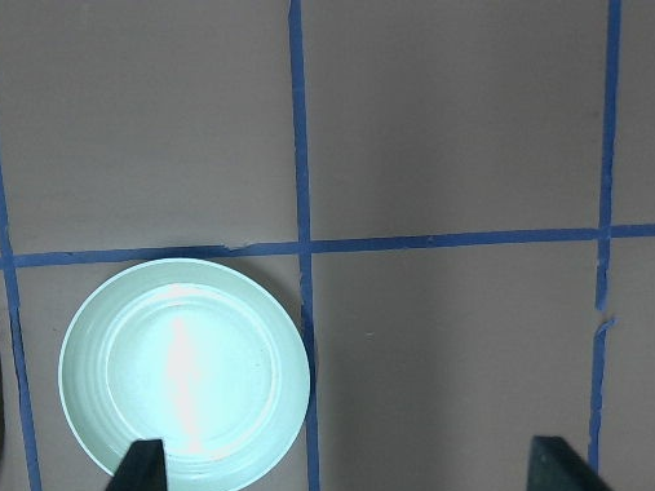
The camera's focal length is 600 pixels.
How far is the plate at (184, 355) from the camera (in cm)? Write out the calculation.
Actual span: about 19.9 cm
Opposite edges: (67, 330), (301, 423)
Apparent span = sqrt((301 - 67)^2 + (423 - 330)^2) = 252 px
Depth = focal length * actual span / apparent span = 600 * 19.9 / 252 = 47.4 cm
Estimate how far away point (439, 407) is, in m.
0.507
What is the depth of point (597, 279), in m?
0.489
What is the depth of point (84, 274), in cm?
48.6
